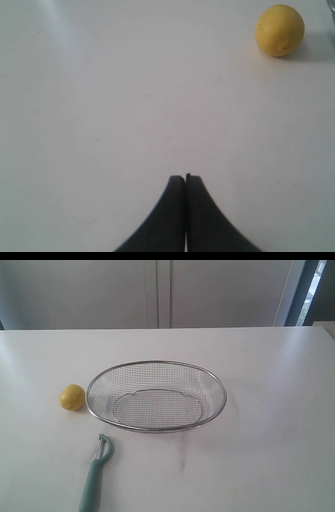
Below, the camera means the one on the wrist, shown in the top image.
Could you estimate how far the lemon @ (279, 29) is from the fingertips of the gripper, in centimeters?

26.0 cm

